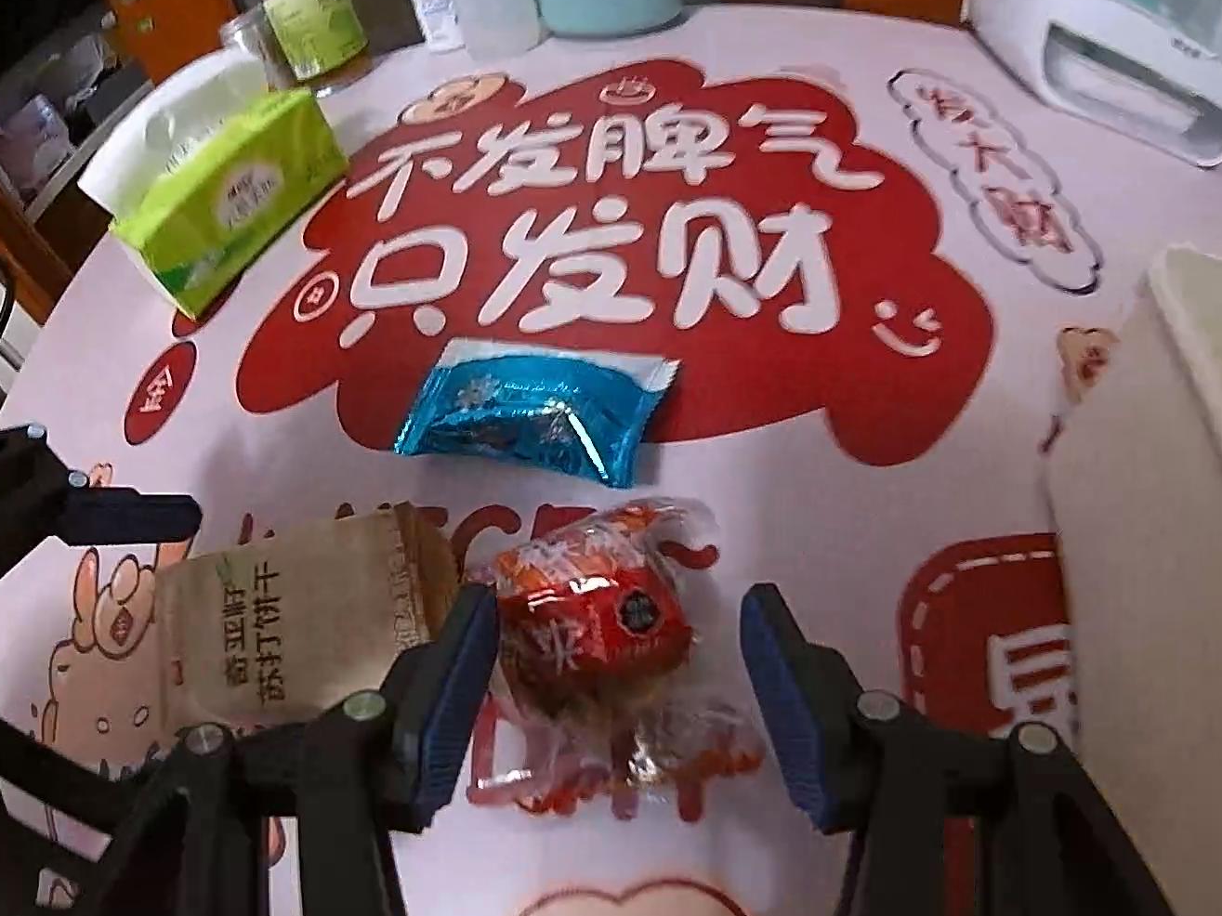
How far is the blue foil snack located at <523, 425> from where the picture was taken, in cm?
It's about 16.1 cm away.

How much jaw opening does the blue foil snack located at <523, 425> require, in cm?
It's about 3.6 cm across.

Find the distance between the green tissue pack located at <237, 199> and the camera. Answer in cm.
Roughly 23.2 cm.

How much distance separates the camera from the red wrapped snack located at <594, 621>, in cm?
The camera is 11.7 cm from the red wrapped snack located at <594, 621>.

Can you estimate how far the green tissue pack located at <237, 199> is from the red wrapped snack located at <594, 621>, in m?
That's roughly 0.285 m.

